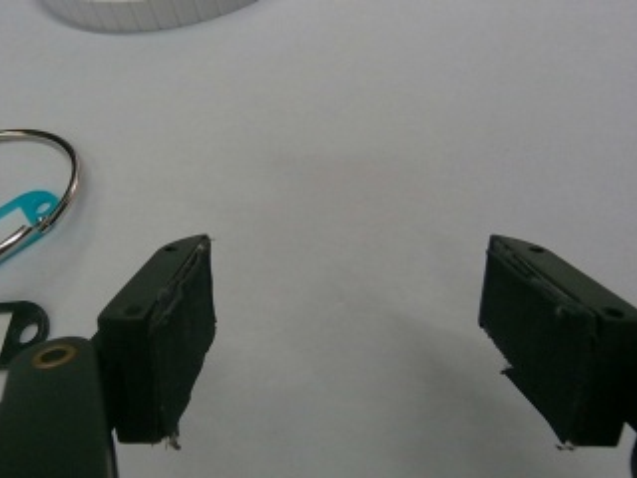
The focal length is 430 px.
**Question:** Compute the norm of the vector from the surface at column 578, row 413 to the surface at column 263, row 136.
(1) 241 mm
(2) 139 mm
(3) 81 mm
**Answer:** (2) 139 mm

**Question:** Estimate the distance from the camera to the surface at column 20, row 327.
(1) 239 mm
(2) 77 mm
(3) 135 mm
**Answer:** (3) 135 mm

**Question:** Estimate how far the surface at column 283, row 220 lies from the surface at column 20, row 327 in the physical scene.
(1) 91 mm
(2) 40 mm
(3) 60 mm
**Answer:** (1) 91 mm

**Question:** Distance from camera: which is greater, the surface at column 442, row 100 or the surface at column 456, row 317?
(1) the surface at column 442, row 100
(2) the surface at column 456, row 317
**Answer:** (1) the surface at column 442, row 100

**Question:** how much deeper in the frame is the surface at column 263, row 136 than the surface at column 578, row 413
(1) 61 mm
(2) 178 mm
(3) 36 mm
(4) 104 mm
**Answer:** (4) 104 mm

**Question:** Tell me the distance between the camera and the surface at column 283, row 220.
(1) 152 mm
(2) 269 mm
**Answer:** (1) 152 mm

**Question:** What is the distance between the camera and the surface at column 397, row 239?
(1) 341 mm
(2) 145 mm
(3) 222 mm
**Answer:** (2) 145 mm

